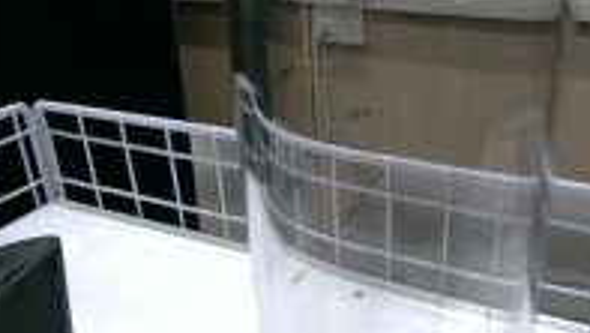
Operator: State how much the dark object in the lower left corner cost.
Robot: The photo can't show what the dark object cost, so I can't tell.
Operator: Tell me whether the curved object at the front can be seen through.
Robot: Yes, the curved object is transparent and the wire grid shows through it.
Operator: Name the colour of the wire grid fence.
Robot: White
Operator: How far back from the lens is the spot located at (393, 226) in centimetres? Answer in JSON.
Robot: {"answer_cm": 11.3}
